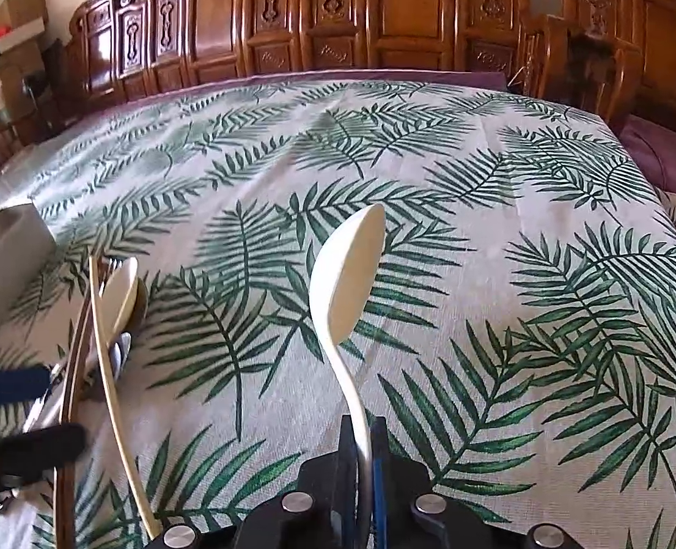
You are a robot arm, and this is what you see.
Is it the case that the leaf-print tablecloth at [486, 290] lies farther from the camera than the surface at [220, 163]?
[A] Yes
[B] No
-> B
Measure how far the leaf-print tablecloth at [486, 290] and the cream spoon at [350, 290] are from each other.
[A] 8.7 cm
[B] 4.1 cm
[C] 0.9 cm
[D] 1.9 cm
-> A
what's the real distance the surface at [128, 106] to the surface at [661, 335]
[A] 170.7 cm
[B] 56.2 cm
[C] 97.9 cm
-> A
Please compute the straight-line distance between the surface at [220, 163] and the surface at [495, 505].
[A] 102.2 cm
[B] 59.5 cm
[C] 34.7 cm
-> C
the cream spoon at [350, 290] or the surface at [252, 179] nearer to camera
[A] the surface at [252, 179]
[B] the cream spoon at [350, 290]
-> B
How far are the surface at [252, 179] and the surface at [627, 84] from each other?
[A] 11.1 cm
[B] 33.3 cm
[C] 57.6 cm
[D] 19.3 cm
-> C
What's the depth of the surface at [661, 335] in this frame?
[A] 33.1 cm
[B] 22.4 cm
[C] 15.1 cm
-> C
